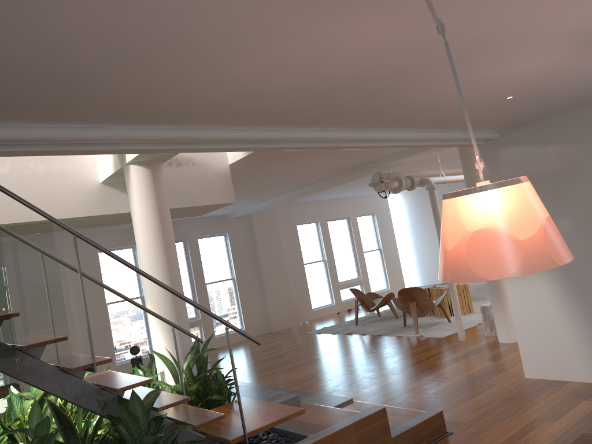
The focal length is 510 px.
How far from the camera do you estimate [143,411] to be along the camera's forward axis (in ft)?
8.99

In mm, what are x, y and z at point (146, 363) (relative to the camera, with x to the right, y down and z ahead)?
(-2808, 2667, 9634)

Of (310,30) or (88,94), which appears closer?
(310,30)

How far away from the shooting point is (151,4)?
1530 millimetres

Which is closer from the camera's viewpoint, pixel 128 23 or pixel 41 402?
pixel 128 23

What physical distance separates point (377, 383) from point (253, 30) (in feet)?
15.3

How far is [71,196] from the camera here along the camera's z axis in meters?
4.74

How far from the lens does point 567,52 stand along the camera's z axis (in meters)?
2.79

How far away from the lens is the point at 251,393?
475 cm

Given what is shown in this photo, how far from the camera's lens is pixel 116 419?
2.88m

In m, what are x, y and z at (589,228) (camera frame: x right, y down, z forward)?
(2.46, 0.05, 4.31)

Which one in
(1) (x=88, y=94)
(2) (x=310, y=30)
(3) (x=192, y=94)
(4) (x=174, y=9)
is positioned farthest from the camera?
(3) (x=192, y=94)

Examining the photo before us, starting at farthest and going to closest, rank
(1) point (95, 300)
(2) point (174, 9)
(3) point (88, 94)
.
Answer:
(1) point (95, 300) > (3) point (88, 94) > (2) point (174, 9)

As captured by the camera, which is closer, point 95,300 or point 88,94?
point 88,94

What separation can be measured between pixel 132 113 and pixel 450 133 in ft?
9.30

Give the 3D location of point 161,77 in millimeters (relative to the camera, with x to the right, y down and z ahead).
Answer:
(-549, -587, 2086)

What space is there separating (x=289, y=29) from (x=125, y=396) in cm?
255

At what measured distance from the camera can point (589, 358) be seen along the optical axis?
441 cm

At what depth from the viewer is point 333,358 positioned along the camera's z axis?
24.3ft

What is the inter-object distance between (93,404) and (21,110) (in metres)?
1.65

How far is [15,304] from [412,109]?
3.68m

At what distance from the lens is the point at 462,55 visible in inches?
98.9

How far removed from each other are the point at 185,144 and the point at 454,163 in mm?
8354
